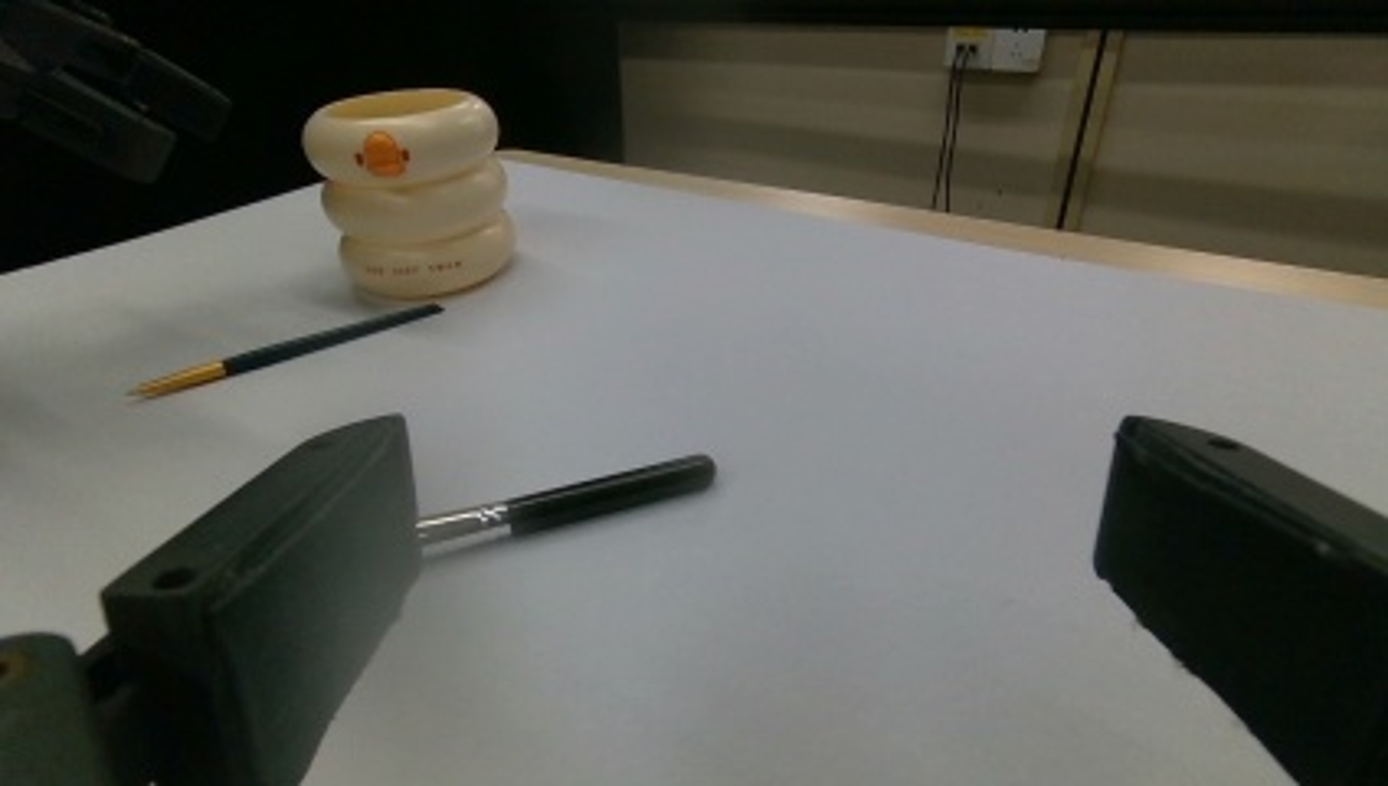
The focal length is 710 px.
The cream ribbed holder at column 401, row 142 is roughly 97 mm across.
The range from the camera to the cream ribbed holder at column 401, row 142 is 350 mm.
